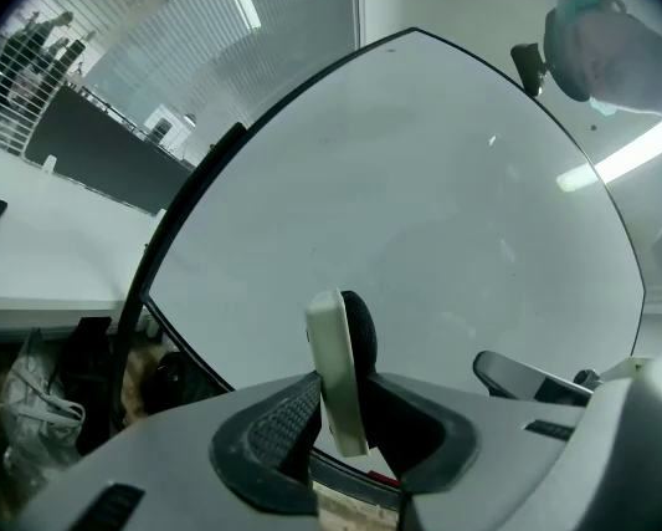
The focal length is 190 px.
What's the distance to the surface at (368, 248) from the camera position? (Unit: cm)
21.0 centimetres

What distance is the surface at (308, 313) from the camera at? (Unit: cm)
9.8 centimetres

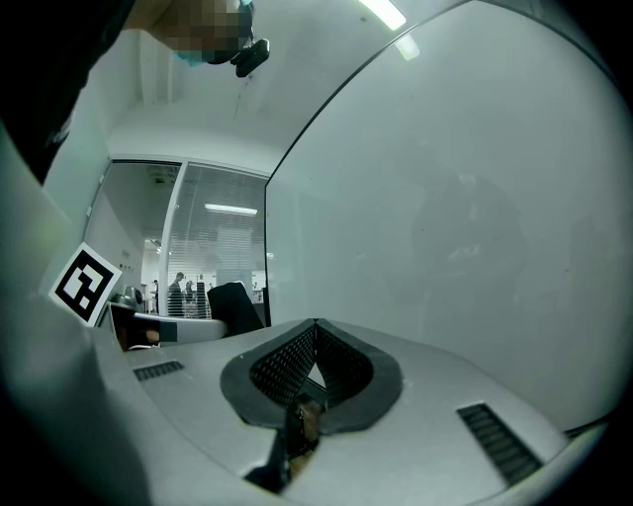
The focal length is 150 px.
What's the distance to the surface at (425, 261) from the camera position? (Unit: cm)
17.0 centimetres

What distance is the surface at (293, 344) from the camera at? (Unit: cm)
7.7 centimetres

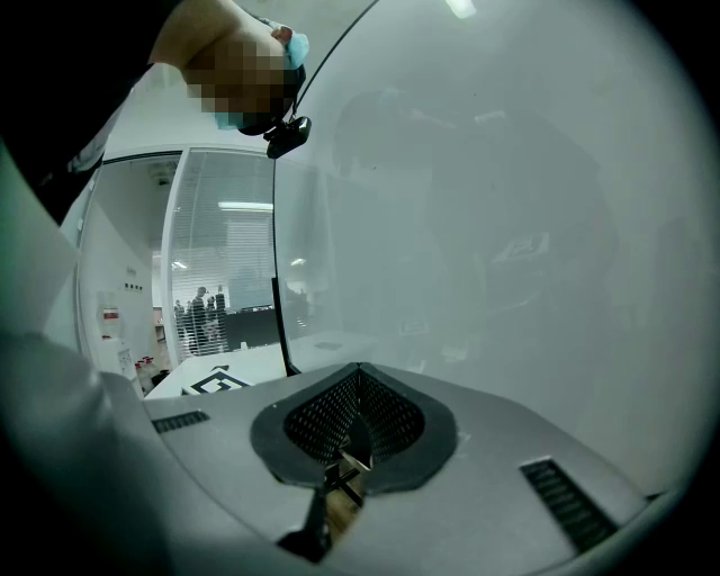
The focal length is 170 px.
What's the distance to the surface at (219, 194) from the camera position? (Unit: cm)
95.5 centimetres

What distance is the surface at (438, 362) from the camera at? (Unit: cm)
12.0 centimetres

